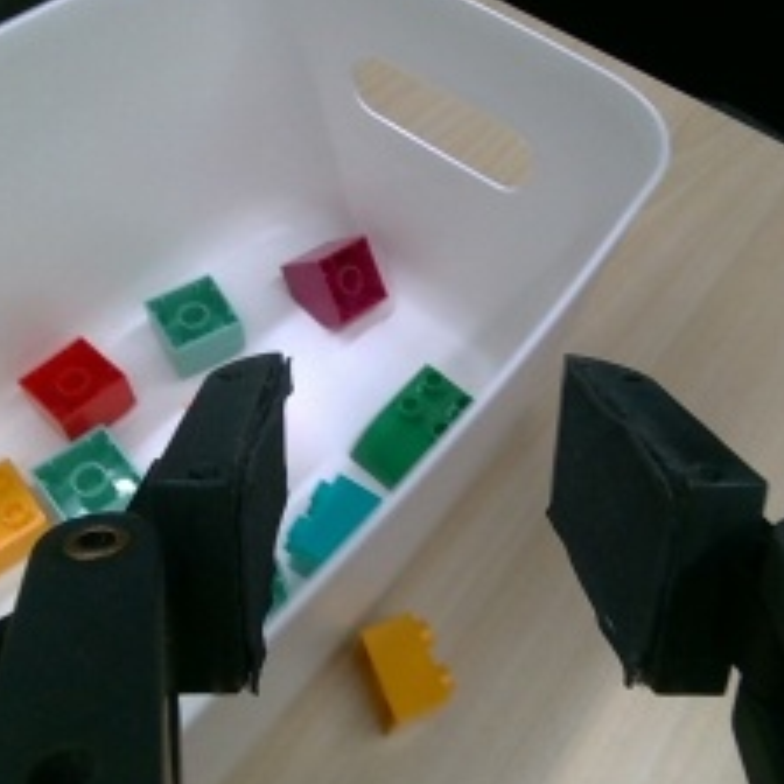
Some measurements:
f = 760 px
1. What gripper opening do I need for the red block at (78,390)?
About 3.0 cm across.
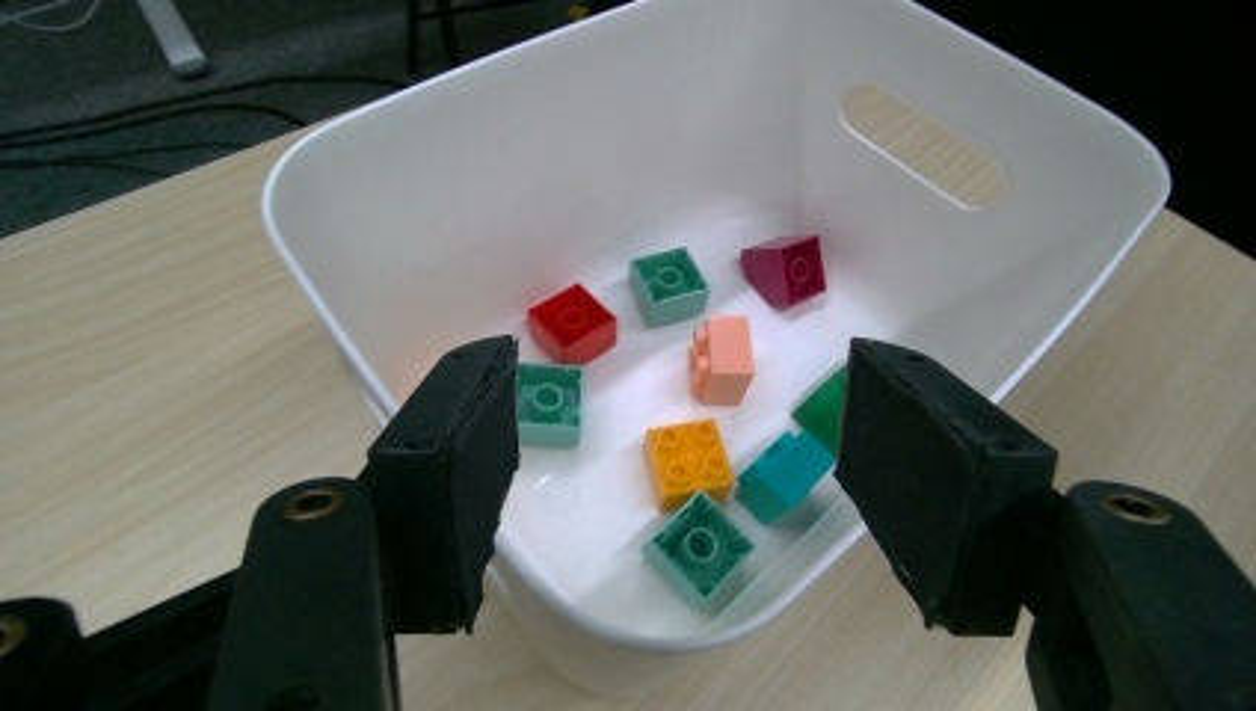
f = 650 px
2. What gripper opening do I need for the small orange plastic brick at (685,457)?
About 3.3 cm across.
